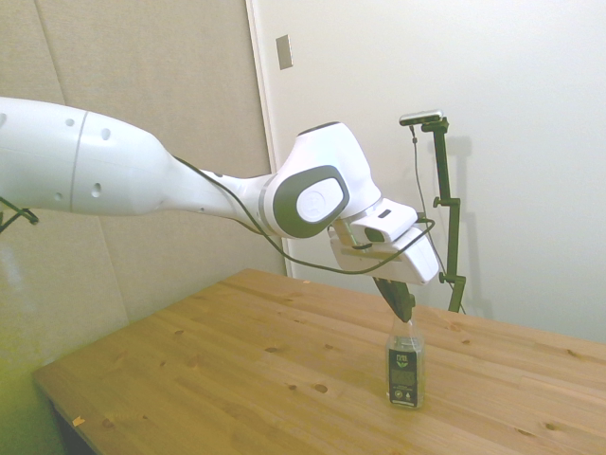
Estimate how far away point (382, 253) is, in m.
0.563
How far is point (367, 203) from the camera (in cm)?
53.1
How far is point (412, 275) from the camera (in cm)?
52.9
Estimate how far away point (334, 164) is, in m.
0.504
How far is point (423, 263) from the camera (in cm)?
50.7
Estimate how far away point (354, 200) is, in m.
0.527
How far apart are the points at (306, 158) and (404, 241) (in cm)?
17.2
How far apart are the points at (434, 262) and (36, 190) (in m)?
0.471
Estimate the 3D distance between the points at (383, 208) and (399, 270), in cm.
9.5
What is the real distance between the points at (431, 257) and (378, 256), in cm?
8.4
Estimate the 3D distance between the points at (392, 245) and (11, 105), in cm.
45.0
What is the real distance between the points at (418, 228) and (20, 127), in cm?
46.2
